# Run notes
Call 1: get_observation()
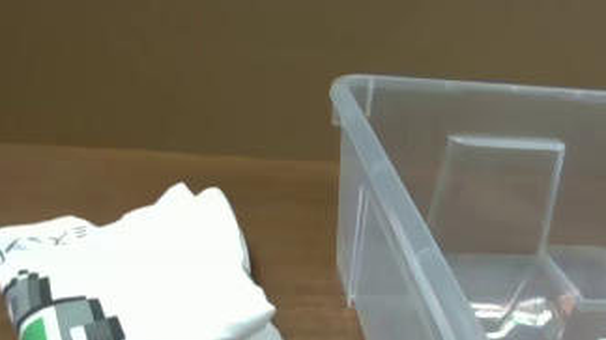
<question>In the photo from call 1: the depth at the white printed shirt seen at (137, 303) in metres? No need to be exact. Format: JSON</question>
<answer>{"answer_m": 0.33}</answer>
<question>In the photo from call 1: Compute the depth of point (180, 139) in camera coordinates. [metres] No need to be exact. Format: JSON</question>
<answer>{"answer_m": 0.61}</answer>
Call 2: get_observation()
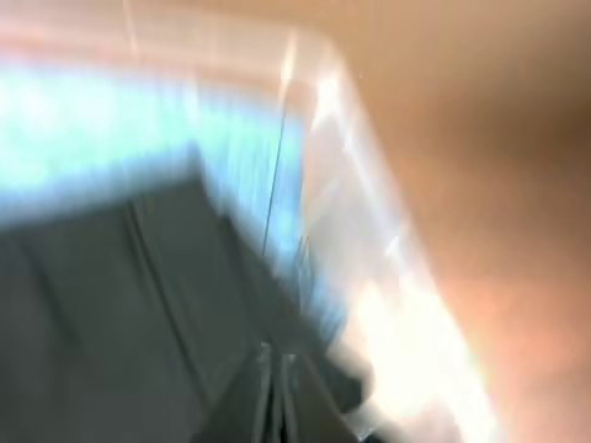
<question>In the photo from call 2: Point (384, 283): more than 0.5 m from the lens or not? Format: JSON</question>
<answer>{"answer": false}</answer>
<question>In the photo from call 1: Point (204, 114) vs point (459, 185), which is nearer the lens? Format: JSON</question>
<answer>{"answer": "point (459, 185)"}</answer>
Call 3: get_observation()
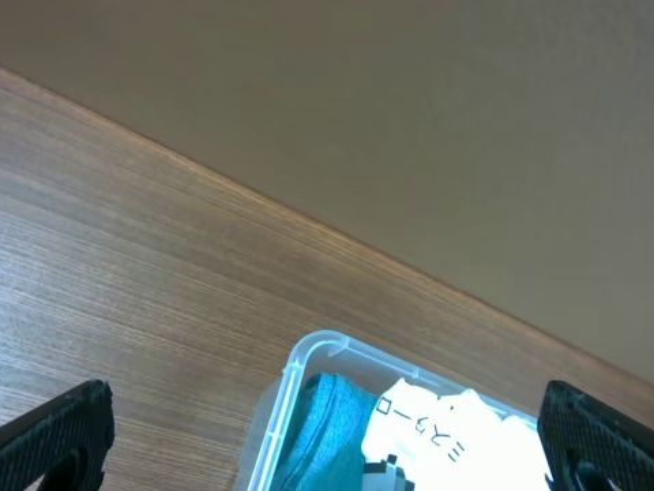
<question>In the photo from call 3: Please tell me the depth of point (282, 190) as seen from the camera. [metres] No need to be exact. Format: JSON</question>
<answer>{"answer_m": 0.46}</answer>
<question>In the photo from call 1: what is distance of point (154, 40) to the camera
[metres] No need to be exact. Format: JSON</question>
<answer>{"answer_m": 0.57}</answer>
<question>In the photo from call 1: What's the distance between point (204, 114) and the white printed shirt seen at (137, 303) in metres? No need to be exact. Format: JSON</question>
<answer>{"answer_m": 0.30}</answer>
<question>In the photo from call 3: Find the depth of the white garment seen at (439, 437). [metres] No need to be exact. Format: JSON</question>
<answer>{"answer_m": 0.29}</answer>
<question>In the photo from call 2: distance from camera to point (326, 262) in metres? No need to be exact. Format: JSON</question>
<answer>{"answer_m": 0.27}</answer>
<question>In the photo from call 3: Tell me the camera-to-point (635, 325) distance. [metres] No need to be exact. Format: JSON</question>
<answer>{"answer_m": 0.49}</answer>
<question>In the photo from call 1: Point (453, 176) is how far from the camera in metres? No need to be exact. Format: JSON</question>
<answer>{"answer_m": 0.45}</answer>
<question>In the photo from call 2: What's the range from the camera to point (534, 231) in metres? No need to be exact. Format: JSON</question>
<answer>{"answer_m": 0.54}</answer>
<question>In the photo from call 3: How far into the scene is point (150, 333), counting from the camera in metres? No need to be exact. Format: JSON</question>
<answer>{"answer_m": 0.38}</answer>
